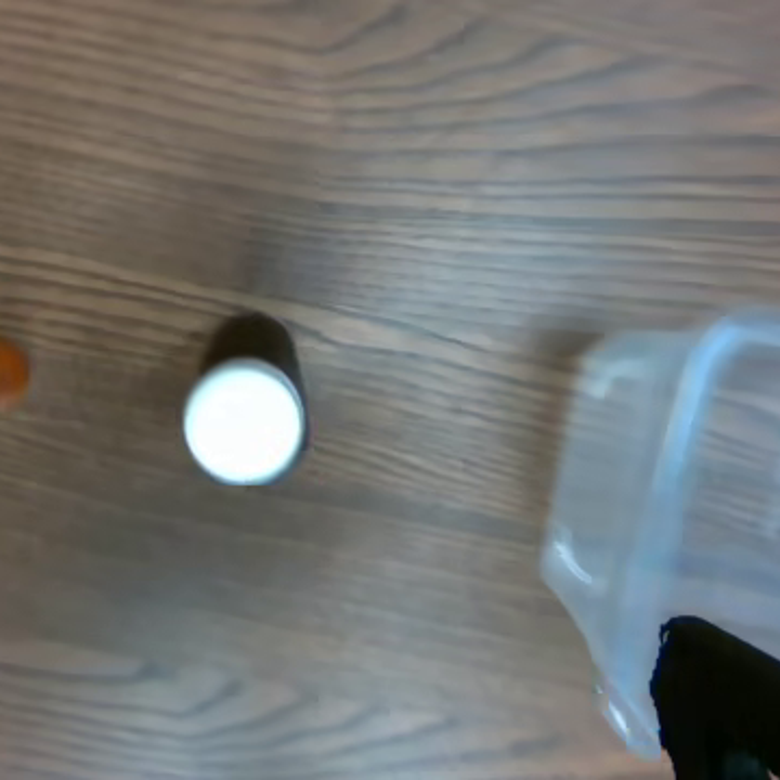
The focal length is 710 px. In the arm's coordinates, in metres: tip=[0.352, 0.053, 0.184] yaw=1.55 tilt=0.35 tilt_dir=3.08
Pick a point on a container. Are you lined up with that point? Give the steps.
Container: at (778, 508)
Spot straight below the gripper: (307, 423)
Error right in the image ≈ 0.200 m
Error up in the image ≈ -0.034 m
Image right, in the arm's axes = (cos(yaw), sin(yaw)) = (cos(1.55), sin(1.55)) = (0.021, 1.000)
Image up, in the arm's axes = (-sin(yaw), cos(yaw)) = (-1.000, 0.021)
Move = error right × image right + error up × image up = 0.200 × (0.021, 1.000) + (-0.034) × (-1.000, 0.021) = (0.038, 0.199) m
New position = tip + move = (0.352, 0.053) + (0.038, 0.199) = (0.390, 0.252) m
Distance to move = √(0.038² + 0.199²) = 0.203 m
Lined up (within 0.02 m)? 0.203 ≥ 0.02, so no
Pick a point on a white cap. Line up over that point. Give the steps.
White cap: at (243, 410)
Spot straight below the gripper: (307, 423)
Error right in the image ≈ -0.016 m
Error up in the image ≈ 0.021 m
Image right, in the arm's axes = (cos(yaw), sin(yaw)) = (cos(1.55), sin(1.55)) = (0.021, 1.000)
Image up, in the arm's axes = (-sin(yaw), cos(yaw)) = (-1.000, 0.021)
Move = error right × image right + error up × image up = -0.016 × (0.021, 1.000) + 0.021 × (-1.000, 0.021) = (-0.021, -0.016) m
New position = tip + move = (0.352, 0.053) + (-0.021, -0.016) = (0.331, 0.037) m
Distance to move = √((-0.021)² + (-0.016)²) = 0.026 m
Lined up to begin with (within 0.02 m)? 0.026 ≥ 0.02, so no
